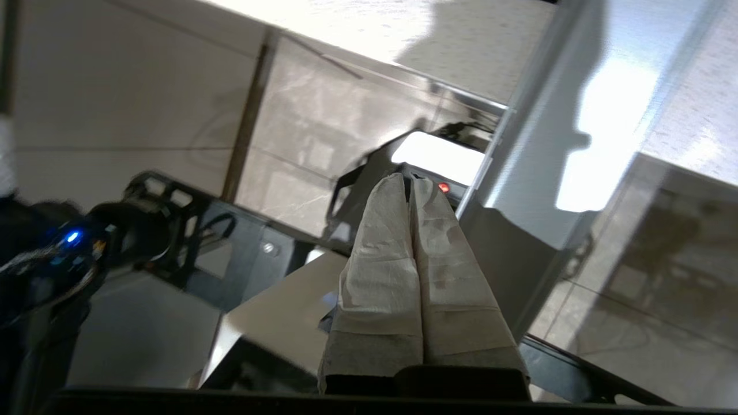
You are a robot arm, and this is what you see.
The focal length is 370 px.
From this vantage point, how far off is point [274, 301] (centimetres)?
30.7 cm
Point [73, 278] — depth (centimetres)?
37.0 cm
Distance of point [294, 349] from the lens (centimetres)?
25.8 cm
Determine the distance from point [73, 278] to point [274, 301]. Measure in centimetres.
22.8 cm
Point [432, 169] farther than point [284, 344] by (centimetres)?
70.9 cm
